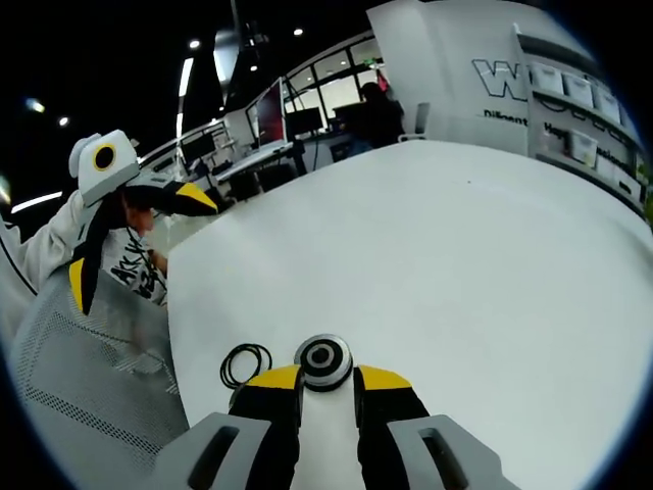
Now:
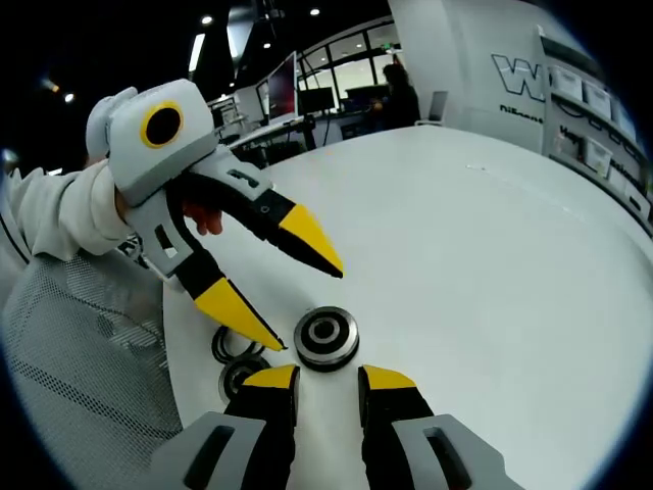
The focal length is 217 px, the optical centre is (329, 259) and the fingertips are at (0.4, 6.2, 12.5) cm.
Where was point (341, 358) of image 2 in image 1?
[336, 379]
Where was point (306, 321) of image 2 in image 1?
[304, 348]
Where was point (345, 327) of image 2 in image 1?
[339, 352]
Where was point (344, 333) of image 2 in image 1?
[338, 358]
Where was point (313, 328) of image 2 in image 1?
[311, 354]
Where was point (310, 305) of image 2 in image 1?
[307, 333]
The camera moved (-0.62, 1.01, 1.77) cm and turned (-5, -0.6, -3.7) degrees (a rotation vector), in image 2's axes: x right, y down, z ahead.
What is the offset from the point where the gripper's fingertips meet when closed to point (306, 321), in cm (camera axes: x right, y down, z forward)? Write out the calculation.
In image 1: (304, 348)
Lens distortion: small
Without the rotation = (304, 348) rotated by (5, 0.6, 3.7) degrees = (302, 325)
Parallax in x = 302 - 306 = -4 px, too small to triangulate
Estimated depth ~ 14.4 cm
Right of the camera = (x - centre x) * depth / focal length = (306 - 329) * 14.4 / 217 = -1.5 cm
Down from the camera = (y - centre y) * depth / focal length = (321 - 259) * 14.4 / 217 = 4.1 cm
From the fingertips = (right, down, depth) - fingertips = (-1.5, 4.1, 14.4) - (0.4, 6.2, 12.5) = (-1.9, -2.1, 1.9) cm
If I closed now, would that point be between the fingertips? no
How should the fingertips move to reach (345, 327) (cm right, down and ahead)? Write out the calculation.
In image 1: (339, 352)
Lens distortion: too large to triangulate
Estimated depth ~ 13.5 cm
Right of the camera ~ 1.0 cm
Down from the camera ~ 4.4 cm
From the fingertips = (right, down, depth) - fingertips = (1.0, 4.4, 13.5) - (0.4, 6.2, 12.5) = (0.6, -1.8, 1.0) cm
If I closed now, would that point be between the fingertips? no
